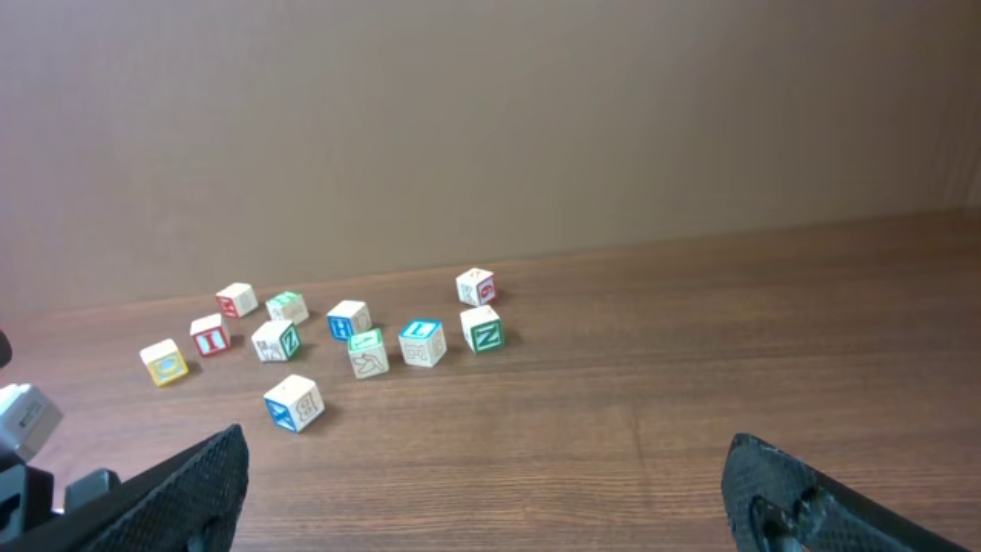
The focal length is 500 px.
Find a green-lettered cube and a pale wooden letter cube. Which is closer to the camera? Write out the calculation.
Green-lettered cube: at (479, 319), depth ≈ 45.3 cm
Pale wooden letter cube: at (236, 298), depth ≈ 58.8 cm
Comparison: 45.3 < 58.8
Closer to the camera: green-lettered cube
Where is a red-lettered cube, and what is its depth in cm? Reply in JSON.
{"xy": [209, 330], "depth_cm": 51.8}
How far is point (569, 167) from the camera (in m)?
0.586
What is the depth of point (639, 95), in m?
0.547
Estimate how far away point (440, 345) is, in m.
0.450
